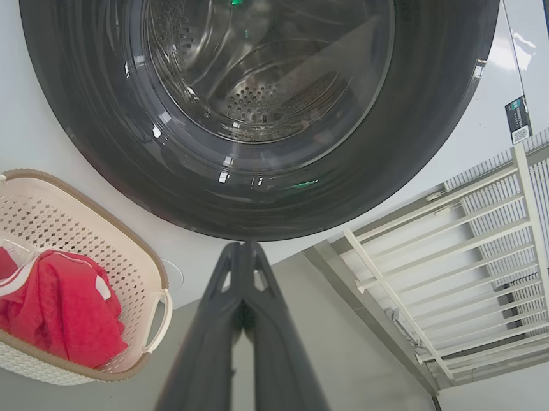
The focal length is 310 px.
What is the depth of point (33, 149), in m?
0.444
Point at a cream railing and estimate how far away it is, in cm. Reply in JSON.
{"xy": [446, 277], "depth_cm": 180.4}
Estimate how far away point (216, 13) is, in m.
0.375
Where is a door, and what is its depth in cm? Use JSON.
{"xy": [88, 137], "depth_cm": 38.7}
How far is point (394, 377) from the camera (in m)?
1.925
